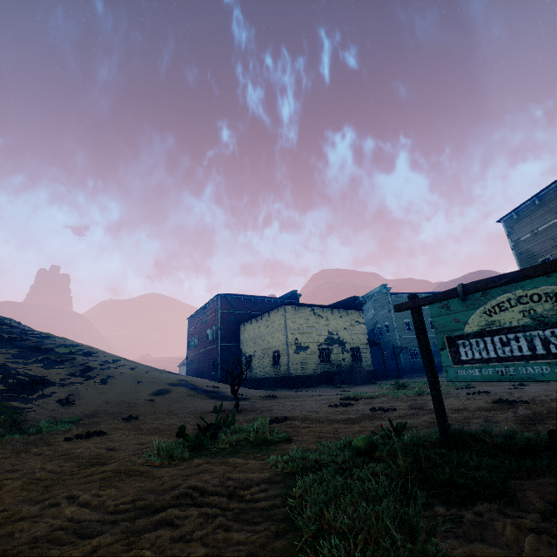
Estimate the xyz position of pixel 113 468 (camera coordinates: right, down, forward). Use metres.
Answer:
(-2.48, 2.85, 4.18)

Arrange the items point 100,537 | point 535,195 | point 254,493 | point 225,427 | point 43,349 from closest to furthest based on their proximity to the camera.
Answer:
point 100,537
point 254,493
point 225,427
point 43,349
point 535,195

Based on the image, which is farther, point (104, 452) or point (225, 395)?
point (225, 395)

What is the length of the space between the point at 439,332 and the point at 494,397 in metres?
6.97

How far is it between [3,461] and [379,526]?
21.7ft

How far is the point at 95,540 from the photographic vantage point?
224cm

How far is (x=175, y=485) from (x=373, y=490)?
2.34 metres

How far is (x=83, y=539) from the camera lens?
2.32 meters

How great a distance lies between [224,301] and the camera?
34781 millimetres

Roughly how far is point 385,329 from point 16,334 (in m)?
40.5

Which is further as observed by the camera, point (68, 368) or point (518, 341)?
point (68, 368)

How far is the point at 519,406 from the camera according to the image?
270 inches

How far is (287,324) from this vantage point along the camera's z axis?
24.8 m

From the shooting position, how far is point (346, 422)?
6.54 metres

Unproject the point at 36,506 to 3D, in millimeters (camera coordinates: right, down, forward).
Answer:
(-2579, 2430, 2963)

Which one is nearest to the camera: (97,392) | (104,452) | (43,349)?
(104,452)

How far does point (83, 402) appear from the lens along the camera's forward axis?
1195 cm

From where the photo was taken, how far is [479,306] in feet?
12.3

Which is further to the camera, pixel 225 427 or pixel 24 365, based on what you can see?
pixel 24 365

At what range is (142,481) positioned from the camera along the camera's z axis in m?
3.59

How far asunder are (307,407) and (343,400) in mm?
2338

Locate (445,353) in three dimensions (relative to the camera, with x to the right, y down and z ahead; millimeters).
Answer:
(2424, 1095, 4051)

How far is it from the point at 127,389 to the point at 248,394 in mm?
6169
